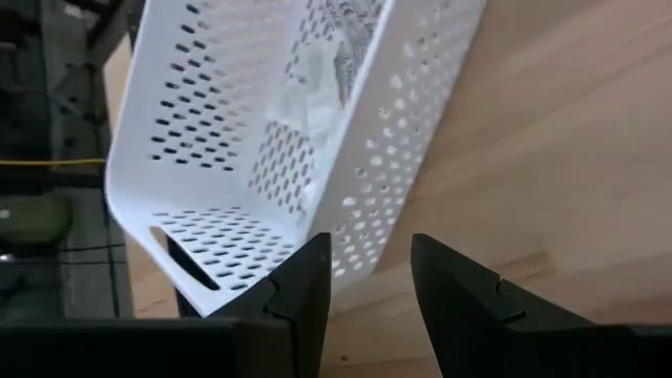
Question: What's the remaining forward stroke to the white basket @ [215, 171] in centimeters?
Answer: roughly 12.9 cm

Question: Looking at the image, is the white basket @ [215, 171] situated on the gripper's left or right?
Answer: left

